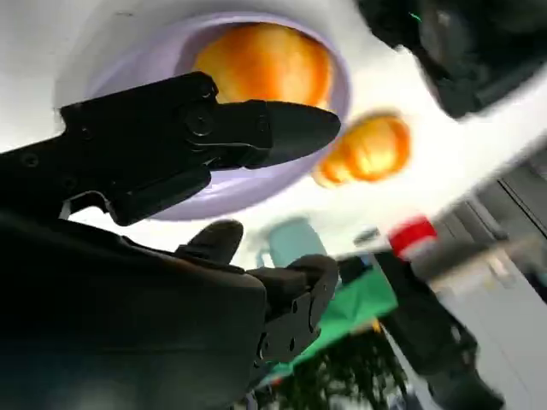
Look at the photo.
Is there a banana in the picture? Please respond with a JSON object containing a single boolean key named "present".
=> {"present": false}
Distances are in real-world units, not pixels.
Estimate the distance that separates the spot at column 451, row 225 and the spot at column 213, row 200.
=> 212.0 centimetres.
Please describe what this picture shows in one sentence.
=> Black robotic gripper fingers extend over a white surface holding a light purple dish with a bread-like item in it, a smaller bread-like item beside it and a pale blue cup, with a blurred, cluttered background.
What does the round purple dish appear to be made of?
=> The dish appears to be made of plastic.
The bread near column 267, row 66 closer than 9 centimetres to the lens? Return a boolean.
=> False
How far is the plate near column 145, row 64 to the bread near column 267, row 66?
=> 6.8 centimetres.
